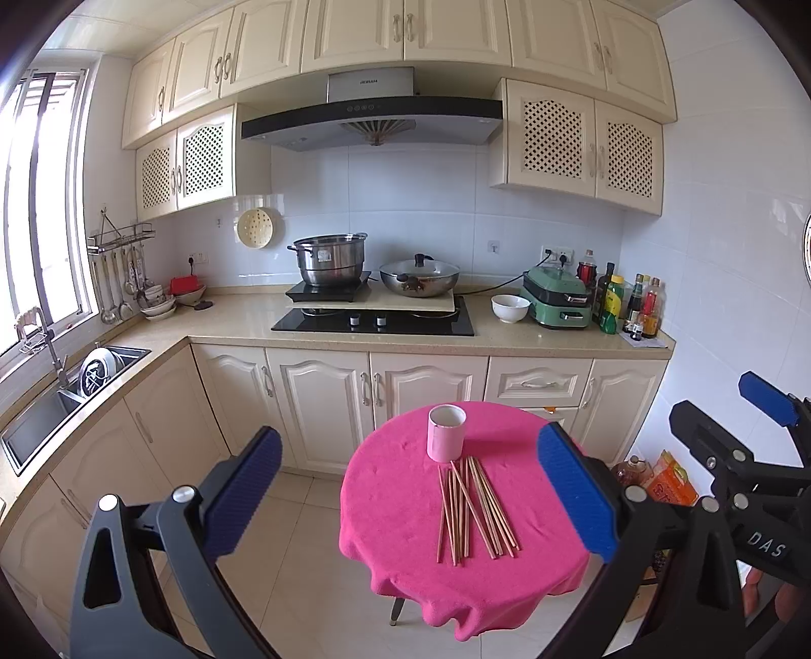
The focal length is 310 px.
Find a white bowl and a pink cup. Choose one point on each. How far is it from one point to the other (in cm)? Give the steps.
White bowl: at (511, 307), depth: about 112.7 cm
Pink cup: at (446, 419), depth: about 68.2 cm
Offset in the image plane: about 42.5 cm
Depth offset = 112.7 - 68.2 = 44.5 cm
Straight-line distance = sqrt(offset in the image plane^2 + depth offset^2) = sqrt(42.5^2 + 44.5^2) = 61.5 cm
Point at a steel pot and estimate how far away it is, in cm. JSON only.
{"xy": [328, 259], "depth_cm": 112.2}
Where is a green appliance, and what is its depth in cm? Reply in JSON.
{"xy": [558, 298], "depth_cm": 106.1}
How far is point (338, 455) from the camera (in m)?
1.30
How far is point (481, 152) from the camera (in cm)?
123.1
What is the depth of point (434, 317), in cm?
123.0
